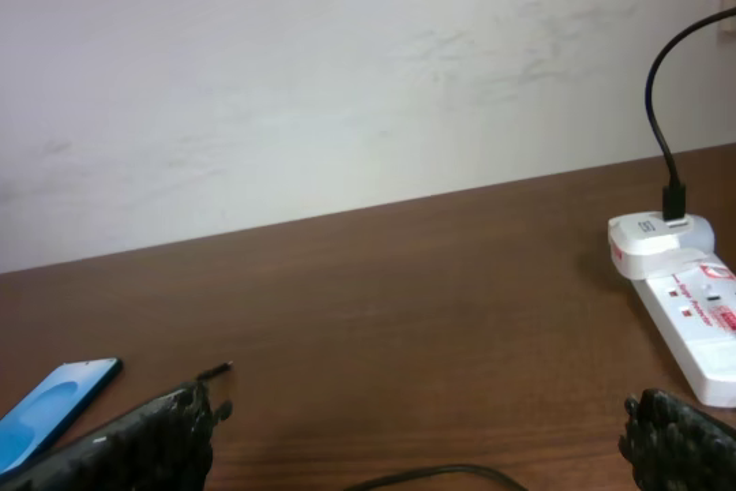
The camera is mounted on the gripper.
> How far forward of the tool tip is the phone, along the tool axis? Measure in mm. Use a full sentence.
To be level with the phone, the gripper must still advance 202 mm.
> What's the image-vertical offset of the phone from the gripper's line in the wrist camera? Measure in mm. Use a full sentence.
In end-effector coordinates, the vertical delta from the gripper's pointing axis to the phone is 220 mm down.
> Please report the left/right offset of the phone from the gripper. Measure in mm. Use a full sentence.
With respect to the gripper tips, the lateral displacement of the phone is 330 mm to the left.
